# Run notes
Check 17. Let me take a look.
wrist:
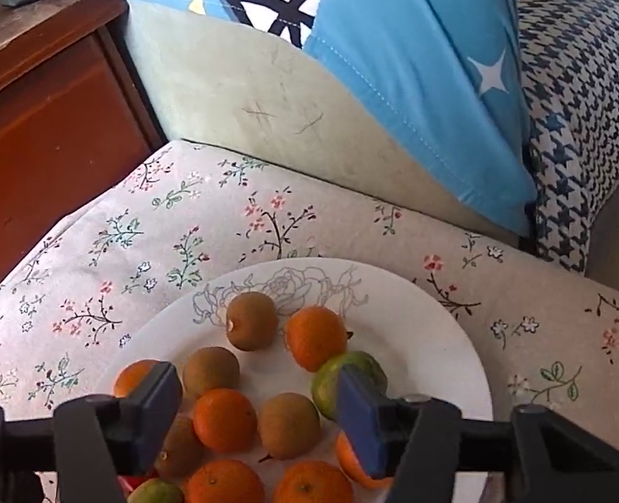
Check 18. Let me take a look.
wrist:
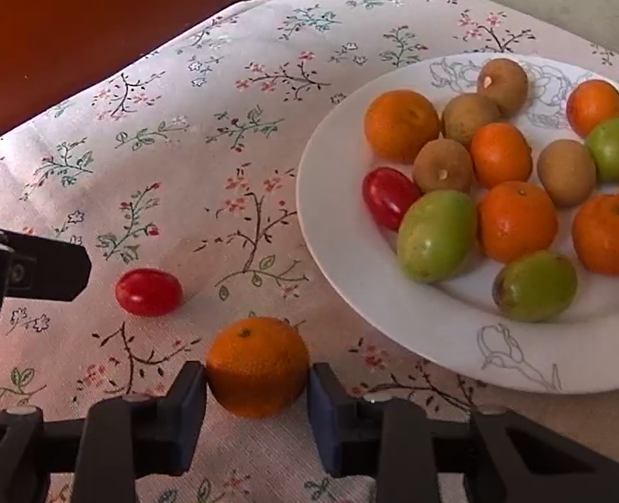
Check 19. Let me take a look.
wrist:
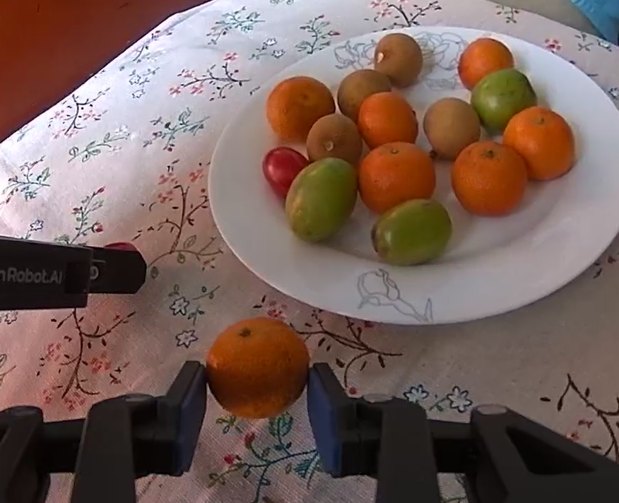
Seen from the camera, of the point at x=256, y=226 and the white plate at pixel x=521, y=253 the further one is the point at x=256, y=226.
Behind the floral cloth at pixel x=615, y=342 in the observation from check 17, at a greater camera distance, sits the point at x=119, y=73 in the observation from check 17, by 20.3 centimetres.
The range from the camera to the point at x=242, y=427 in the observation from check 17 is 22.0 centimetres.
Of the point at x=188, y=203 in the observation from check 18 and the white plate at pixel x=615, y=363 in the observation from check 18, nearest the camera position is the white plate at pixel x=615, y=363 in the observation from check 18.
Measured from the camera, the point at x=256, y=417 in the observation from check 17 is 22.9 centimetres away.
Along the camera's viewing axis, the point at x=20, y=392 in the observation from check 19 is 20.5 centimetres out.
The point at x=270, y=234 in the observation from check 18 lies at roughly 22.7 centimetres from the camera.
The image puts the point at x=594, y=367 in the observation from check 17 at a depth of 21.3 centimetres.
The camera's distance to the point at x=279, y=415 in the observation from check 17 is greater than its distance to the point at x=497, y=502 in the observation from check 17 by 3.2 centimetres.
